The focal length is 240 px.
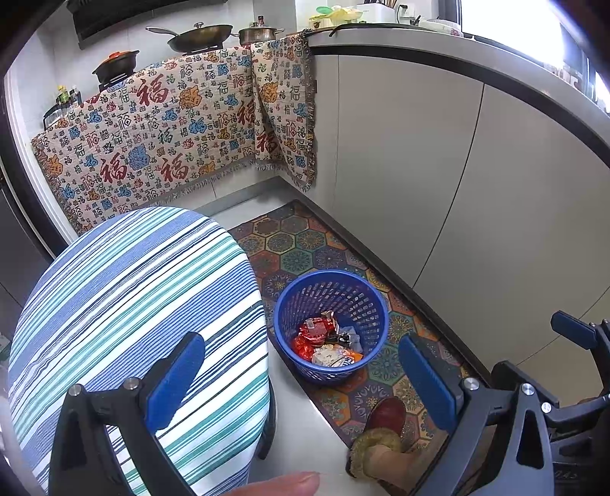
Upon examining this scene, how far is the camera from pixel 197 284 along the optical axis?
288 millimetres

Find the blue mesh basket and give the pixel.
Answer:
(331, 284)

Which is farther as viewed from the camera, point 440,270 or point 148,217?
point 440,270

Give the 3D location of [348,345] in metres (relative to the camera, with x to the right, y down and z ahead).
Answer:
(0.128, 0.215, 0.577)

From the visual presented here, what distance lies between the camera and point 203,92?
0.670 meters

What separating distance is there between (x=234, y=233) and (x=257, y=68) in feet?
2.461

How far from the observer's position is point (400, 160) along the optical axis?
1.639 feet

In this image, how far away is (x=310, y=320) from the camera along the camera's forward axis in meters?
0.641

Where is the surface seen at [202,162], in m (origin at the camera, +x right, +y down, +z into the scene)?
(-0.421, -0.436, 0.881)

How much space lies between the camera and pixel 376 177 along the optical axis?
60.6cm

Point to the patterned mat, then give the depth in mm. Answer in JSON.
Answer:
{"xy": [301, 244], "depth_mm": 984}

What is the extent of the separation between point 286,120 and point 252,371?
2.709ft

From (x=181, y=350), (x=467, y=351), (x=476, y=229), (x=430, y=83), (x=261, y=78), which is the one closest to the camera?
(x=181, y=350)

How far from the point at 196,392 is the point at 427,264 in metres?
0.612

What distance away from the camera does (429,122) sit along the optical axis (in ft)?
1.214

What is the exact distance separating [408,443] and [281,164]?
1.175 metres

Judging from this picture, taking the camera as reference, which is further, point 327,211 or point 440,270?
point 327,211

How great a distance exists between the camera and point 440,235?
0.495 metres

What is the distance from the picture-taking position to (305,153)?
798 mm
